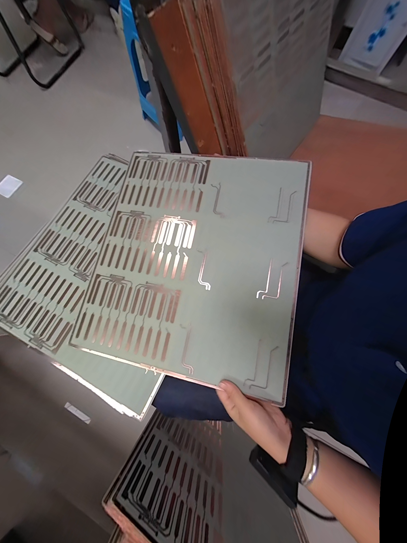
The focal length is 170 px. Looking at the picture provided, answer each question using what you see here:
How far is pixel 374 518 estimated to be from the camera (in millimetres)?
209

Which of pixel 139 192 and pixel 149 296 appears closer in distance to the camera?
pixel 149 296

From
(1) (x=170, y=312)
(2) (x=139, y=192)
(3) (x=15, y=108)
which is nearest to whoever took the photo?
(1) (x=170, y=312)

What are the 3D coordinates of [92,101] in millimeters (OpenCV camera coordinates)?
(-769, -1185, 1198)

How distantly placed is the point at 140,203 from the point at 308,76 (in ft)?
2.383

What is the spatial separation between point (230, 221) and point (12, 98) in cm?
188.2

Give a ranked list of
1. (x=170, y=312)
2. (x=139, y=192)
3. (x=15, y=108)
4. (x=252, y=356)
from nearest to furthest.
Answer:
(x=252, y=356)
(x=170, y=312)
(x=139, y=192)
(x=15, y=108)

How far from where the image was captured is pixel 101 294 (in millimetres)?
377

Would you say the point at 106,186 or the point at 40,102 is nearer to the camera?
the point at 106,186

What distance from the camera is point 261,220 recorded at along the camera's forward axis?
369mm

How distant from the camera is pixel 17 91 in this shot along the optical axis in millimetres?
1150

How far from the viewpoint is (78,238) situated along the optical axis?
0.423 m

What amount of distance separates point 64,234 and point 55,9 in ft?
6.079

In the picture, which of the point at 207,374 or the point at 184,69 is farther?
the point at 184,69

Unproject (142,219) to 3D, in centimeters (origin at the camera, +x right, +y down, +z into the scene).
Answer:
(-14.3, -12.1, 40.4)

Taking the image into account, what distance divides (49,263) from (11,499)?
1086 millimetres

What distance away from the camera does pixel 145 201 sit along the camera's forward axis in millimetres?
413

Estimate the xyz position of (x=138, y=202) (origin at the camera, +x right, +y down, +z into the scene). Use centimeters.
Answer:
(-15.7, -16.6, 41.4)

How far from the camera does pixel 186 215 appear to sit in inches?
15.39

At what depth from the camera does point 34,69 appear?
1.458m

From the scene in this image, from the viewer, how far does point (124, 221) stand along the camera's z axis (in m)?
0.410

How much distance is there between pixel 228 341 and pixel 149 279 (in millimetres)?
206

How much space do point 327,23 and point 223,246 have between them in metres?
0.756
